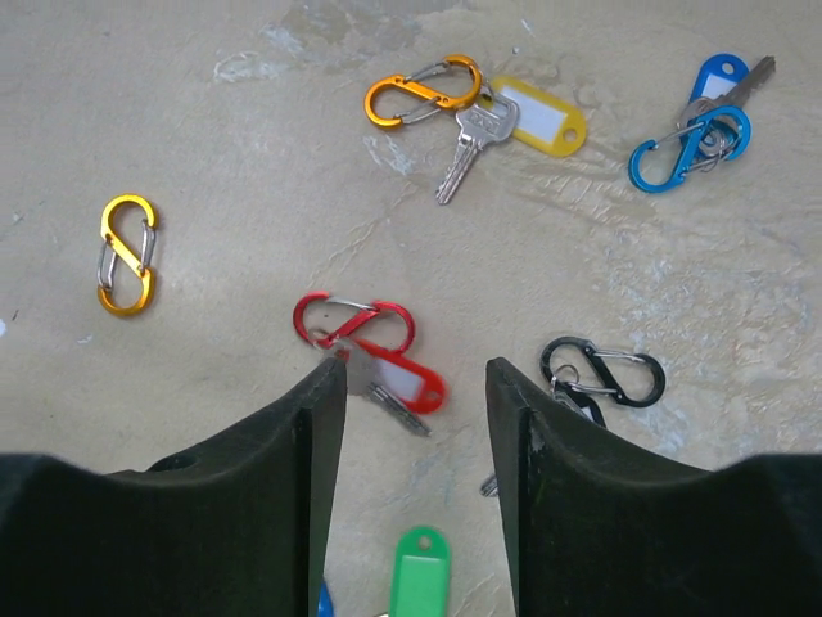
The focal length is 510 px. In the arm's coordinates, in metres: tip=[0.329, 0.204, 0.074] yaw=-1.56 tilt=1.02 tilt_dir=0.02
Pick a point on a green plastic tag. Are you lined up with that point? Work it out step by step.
Green plastic tag: at (424, 553)
Where the gripper would land, going straight down: (420, 372)
Error right in the picture: about 0.001 m
Error up in the picture: about -0.073 m
Picture right, in the arm's axes = (cos(yaw), sin(yaw)) = (cos(-1.56), sin(-1.56)) = (0.011, -1.000)
Picture up, in the arm's axes = (-sin(yaw), cos(yaw)) = (1.000, 0.011)
Move = error right * picture right + error up * picture up = 0.001 * (0.011, -1.000) + (-0.073) * (1.000, 0.011) = (-0.073, -0.002) m
New position = tip + move = (0.329, 0.204) + (-0.073, -0.002) = (0.256, 0.202) m
Distance to move = sqrt((-0.073)^2 + (-0.002)^2) = 0.073 m
Lined up (within 0.02 m)? 0.073 >= 0.02, so no
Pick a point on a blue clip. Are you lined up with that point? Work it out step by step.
Blue clip: at (698, 127)
Where the gripper would land, going straight down: (420, 372)
Error right in the picture: about 0.116 m
Error up in the picture: about 0.100 m
Picture right, in the arm's axes = (cos(yaw), sin(yaw)) = (cos(-1.56), sin(-1.56)) = (0.011, -1.000)
Picture up, in the arm's axes = (-sin(yaw), cos(yaw)) = (1.000, 0.011)
Move = error right * picture right + error up * picture up = 0.116 * (0.011, -1.000) + 0.100 * (1.000, 0.011) = (0.101, -0.115) m
New position = tip + move = (0.329, 0.204) + (0.101, -0.115) = (0.430, 0.089) m
Distance to move = sqrt(0.101^2 + (-0.115)^2) = 0.153 m
Lined up (within 0.02 m)? 0.153 >= 0.02, so no
